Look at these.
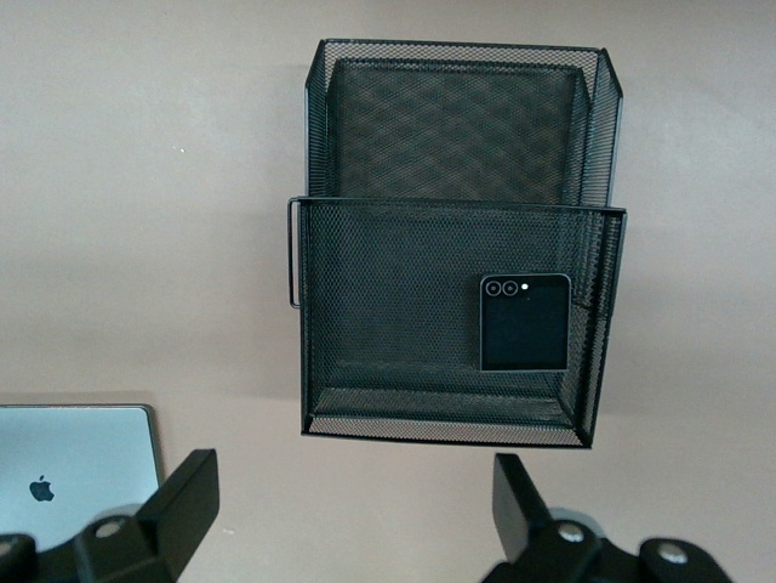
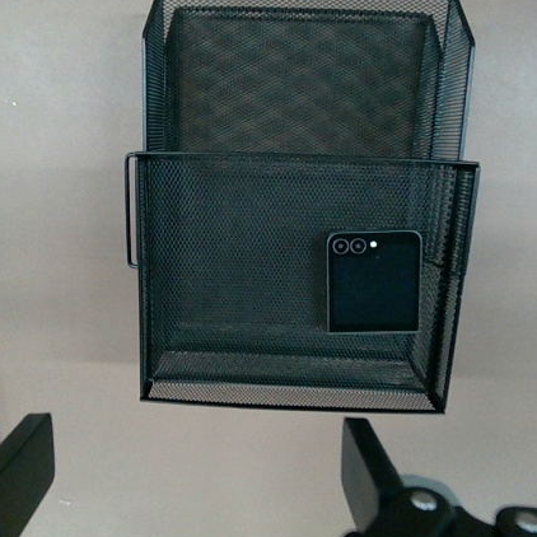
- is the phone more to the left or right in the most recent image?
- Right
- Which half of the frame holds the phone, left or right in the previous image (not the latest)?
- Right
